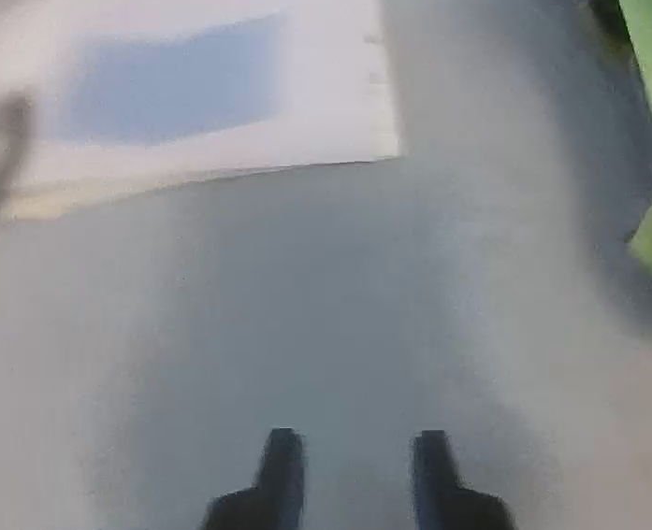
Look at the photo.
**Need to know how much deeper pixel [277, 128] is than pixel [480, 415]. Round it. Write numbers in words.**
six centimetres

**Need to know how much deeper pixel [40, 7] is than pixel [7, 228]. Round it. Write numbers in words.**
seven centimetres

**Need to know how much deeper pixel [551, 95] is than pixel [644, 234]. Round it. Write numbers in words.**
six centimetres

